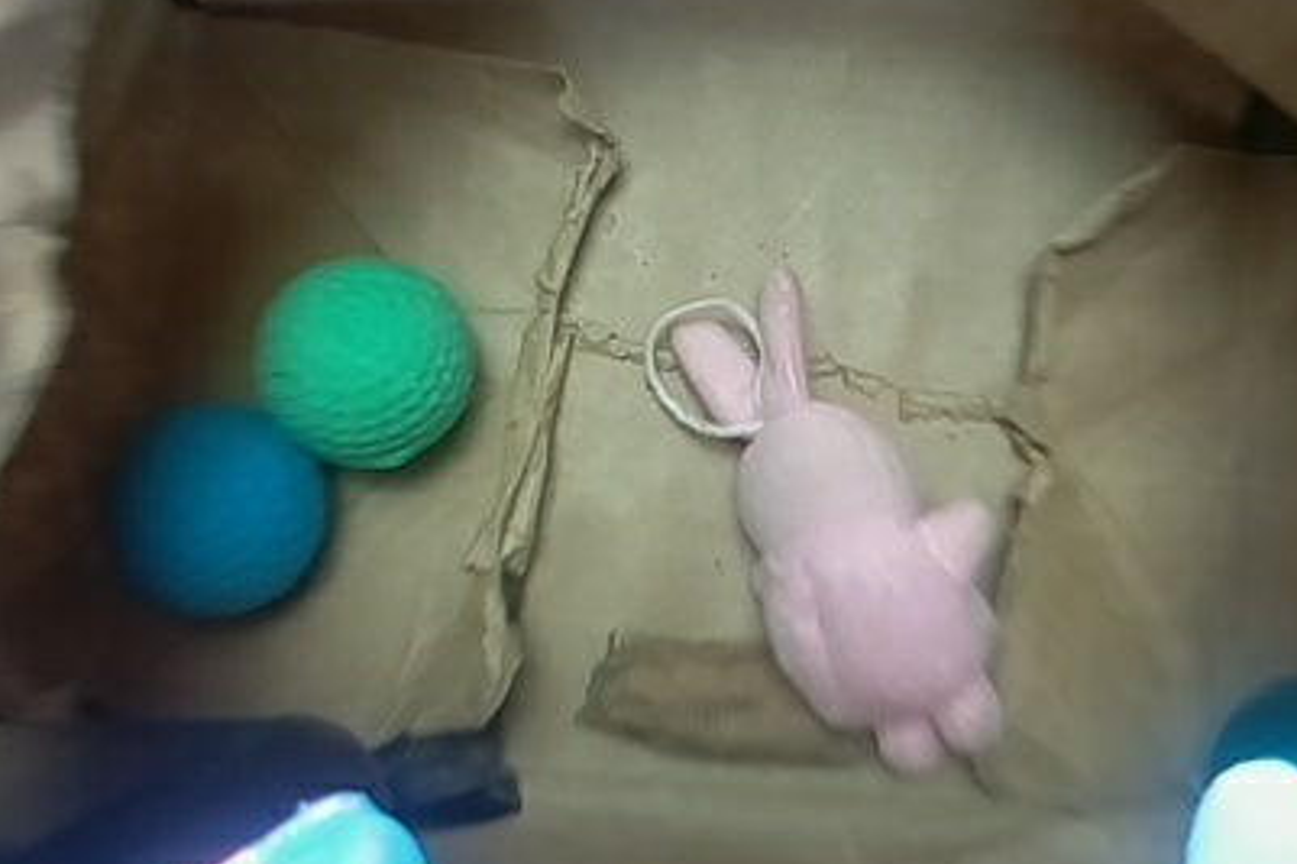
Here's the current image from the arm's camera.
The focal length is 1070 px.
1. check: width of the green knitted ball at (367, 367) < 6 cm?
yes
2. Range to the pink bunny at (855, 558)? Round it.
approx. 20 cm
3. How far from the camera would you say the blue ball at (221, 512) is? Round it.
approx. 19 cm
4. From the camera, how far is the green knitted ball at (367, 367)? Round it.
approx. 19 cm
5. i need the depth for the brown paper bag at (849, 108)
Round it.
approx. 24 cm
